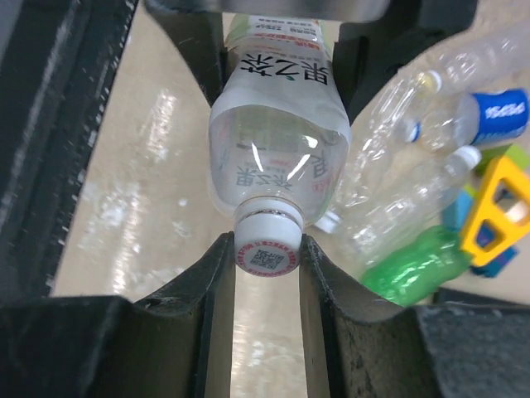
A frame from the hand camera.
**Question:** If a text caption were centered exactly between the white bottle cap at (330,220) and the green bottle at (416,269), on which side of the caption would the white bottle cap at (330,220) be: left or right?
**Answer:** left

**Question:** If the green bottle at (416,269) should be pushed away from the white bottle cap at (330,220), do the fingers go on its right or left side in the camera image?
**Answer:** left

